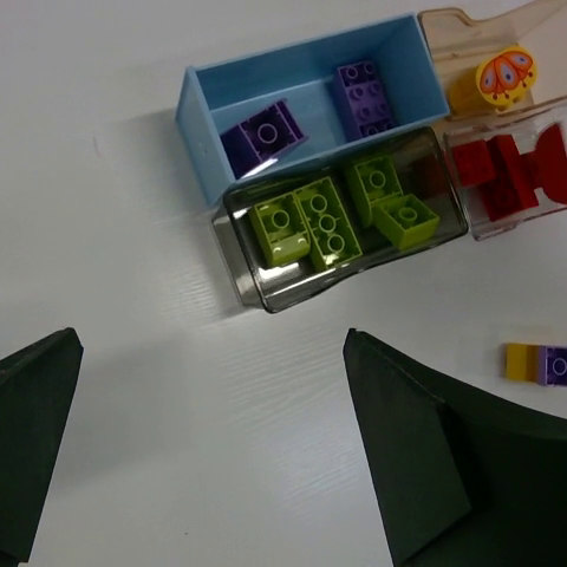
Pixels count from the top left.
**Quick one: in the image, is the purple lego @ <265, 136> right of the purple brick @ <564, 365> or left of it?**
left

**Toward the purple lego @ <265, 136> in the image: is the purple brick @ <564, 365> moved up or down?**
up

